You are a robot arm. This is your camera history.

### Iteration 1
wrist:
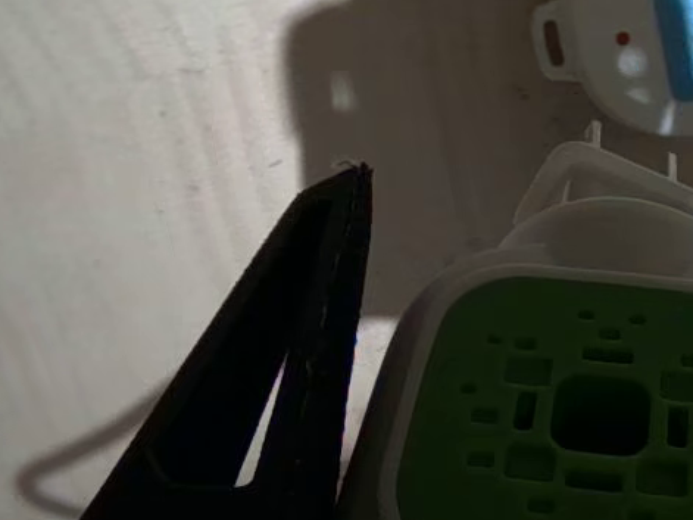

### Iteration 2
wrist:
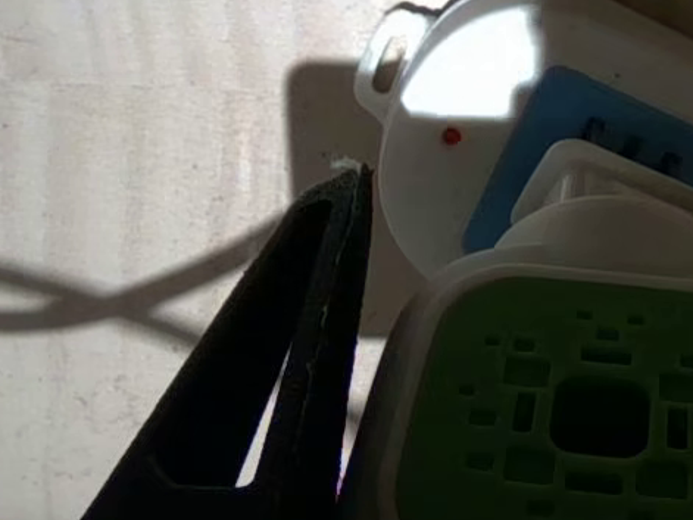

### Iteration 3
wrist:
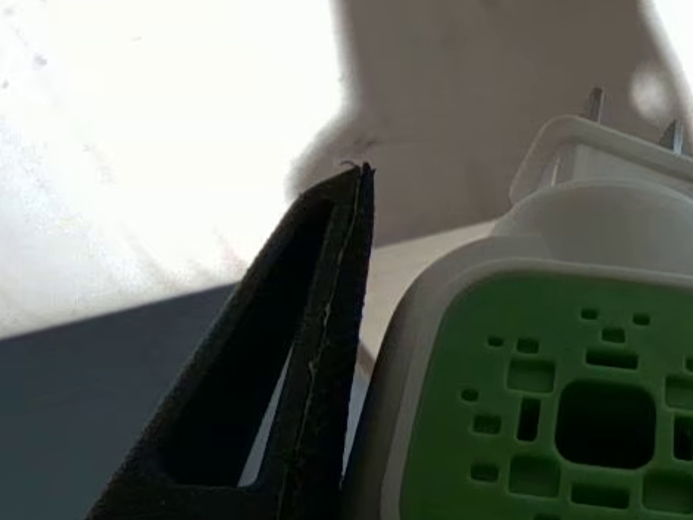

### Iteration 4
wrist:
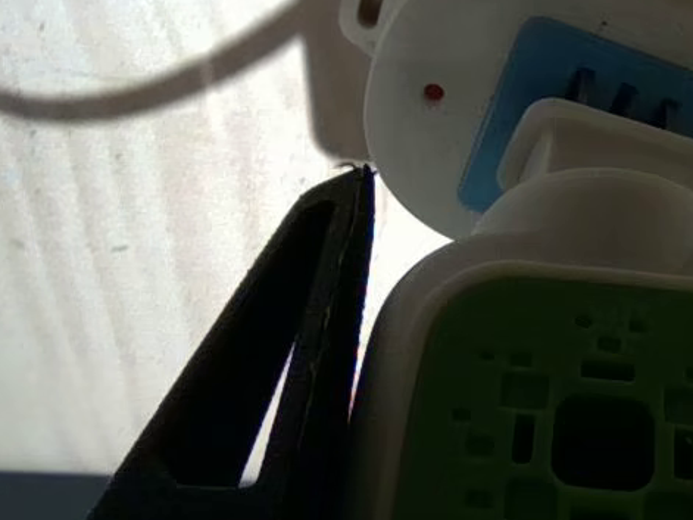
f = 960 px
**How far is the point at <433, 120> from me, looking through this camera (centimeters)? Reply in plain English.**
Looks like 14.6 cm.

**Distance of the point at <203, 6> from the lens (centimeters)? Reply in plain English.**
Close to 17.7 cm.

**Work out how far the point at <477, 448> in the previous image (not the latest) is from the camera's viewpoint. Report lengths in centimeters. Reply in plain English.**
Somewhere near 7.9 cm.

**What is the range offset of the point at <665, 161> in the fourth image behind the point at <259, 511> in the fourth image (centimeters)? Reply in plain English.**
4.1 cm.

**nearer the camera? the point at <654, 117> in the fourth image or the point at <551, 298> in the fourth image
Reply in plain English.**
the point at <551, 298> in the fourth image

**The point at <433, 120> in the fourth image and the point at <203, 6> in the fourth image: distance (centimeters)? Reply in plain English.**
Approximately 5.5 cm.

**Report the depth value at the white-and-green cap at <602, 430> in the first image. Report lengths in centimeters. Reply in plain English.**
That's 8.5 cm.

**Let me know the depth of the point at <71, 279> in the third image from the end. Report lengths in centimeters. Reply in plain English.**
Somewhere near 21.0 cm.

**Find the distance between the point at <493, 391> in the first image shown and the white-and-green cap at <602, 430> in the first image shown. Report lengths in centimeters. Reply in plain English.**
My estimate is 1.1 cm.

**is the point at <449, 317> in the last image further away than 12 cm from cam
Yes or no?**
no

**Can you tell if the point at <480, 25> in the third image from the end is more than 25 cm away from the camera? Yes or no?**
no

